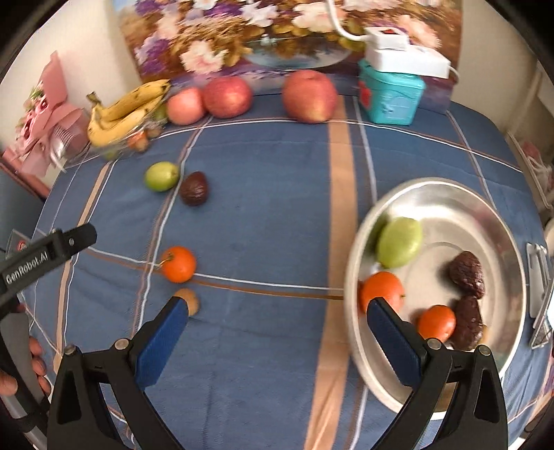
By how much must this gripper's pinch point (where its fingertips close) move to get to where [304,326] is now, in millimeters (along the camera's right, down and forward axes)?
(23, 37, 35)

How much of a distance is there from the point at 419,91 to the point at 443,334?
10.77 inches

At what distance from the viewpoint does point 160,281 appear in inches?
7.84

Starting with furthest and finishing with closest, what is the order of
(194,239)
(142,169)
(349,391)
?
(142,169), (194,239), (349,391)

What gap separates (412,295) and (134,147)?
1.440ft

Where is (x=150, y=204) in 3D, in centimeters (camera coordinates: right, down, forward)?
(-16.5, -4.4, 24.3)

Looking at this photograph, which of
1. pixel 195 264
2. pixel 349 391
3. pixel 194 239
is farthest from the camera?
pixel 194 239

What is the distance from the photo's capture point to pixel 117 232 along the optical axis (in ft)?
0.776

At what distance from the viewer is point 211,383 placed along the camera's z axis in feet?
0.503

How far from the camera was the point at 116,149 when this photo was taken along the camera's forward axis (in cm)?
27.8

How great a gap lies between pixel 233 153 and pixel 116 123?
26.8cm

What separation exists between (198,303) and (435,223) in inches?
9.87

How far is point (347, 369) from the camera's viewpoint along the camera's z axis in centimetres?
14.5

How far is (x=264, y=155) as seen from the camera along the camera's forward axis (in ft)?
0.773

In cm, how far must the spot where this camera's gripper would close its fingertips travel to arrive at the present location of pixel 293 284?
5.3

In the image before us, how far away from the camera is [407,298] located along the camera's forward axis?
0.159 metres

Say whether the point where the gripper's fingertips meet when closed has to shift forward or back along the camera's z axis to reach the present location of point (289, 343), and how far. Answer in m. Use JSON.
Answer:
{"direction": "forward", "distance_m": 0.032}

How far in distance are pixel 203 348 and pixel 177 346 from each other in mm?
29

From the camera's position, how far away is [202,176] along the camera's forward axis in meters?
0.219

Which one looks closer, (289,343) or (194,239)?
(289,343)

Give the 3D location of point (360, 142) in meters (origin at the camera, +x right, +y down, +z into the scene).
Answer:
(0.102, -0.115, 0.224)

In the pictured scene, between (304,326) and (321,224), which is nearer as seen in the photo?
(304,326)

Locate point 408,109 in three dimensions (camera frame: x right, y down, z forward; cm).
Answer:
(18.0, -17.4, 20.8)

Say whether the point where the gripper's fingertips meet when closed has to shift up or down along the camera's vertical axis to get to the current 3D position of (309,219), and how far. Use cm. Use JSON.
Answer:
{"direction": "up", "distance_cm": 5.3}

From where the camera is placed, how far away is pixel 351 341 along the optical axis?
0.129 meters

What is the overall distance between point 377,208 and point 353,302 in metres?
0.080
